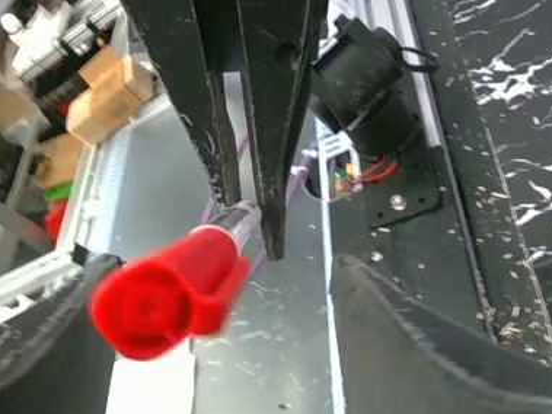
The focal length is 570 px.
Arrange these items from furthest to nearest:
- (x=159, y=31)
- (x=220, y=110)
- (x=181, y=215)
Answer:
1. (x=181, y=215)
2. (x=220, y=110)
3. (x=159, y=31)

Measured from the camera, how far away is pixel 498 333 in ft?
1.47

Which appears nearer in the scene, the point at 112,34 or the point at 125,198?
the point at 125,198

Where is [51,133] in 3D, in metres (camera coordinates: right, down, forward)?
(-1.099, -0.360, 2.715)

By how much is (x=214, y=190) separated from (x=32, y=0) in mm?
1337

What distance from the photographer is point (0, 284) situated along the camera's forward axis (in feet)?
2.83

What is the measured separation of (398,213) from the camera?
0.53 metres

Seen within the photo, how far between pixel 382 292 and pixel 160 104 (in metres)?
0.83

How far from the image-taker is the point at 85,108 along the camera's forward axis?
0.93 metres

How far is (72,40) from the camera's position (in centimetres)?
127.8

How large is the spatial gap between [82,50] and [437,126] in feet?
3.24

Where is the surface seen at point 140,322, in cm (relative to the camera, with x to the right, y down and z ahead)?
(-1.6, 1.4, 6.7)

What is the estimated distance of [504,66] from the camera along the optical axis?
0.56 metres

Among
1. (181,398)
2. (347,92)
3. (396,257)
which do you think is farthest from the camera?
(181,398)

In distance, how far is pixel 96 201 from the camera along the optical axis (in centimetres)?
86.2

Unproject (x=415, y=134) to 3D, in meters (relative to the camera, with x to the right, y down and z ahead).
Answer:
(0.133, -0.069, 0.553)

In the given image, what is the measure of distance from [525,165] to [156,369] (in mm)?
412

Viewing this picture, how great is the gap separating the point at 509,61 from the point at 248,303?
346 mm

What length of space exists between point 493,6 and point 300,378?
0.43 metres

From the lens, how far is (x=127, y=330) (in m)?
0.07

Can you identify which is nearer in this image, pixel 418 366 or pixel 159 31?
pixel 418 366

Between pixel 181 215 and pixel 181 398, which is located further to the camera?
pixel 181 215

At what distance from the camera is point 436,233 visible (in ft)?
1.64
